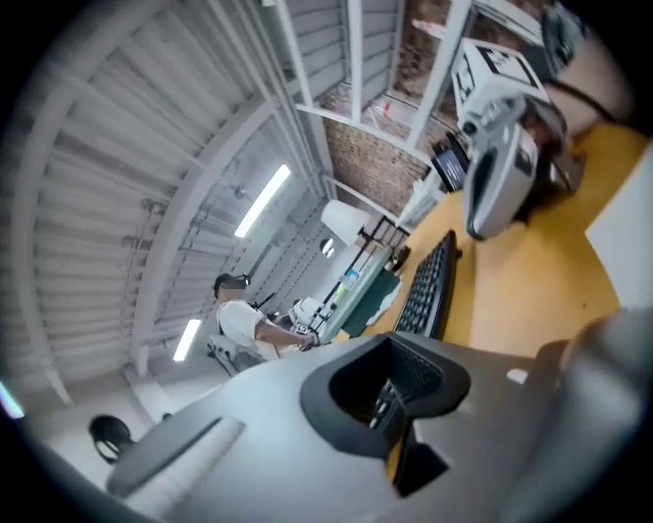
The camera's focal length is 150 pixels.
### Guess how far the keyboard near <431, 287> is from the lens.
Somewhere near 22.6 cm.

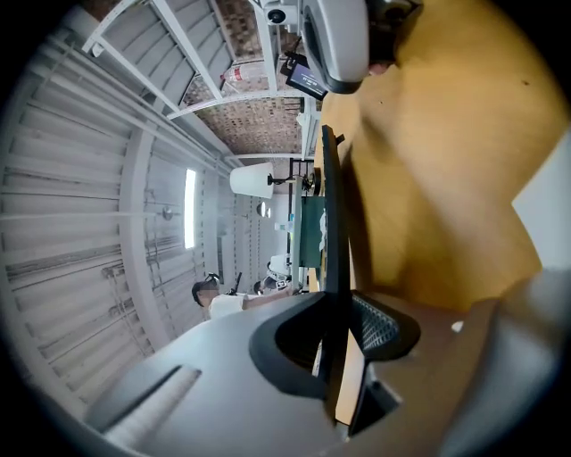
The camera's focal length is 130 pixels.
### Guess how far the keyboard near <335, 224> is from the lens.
Somewhere near 11.0 cm.

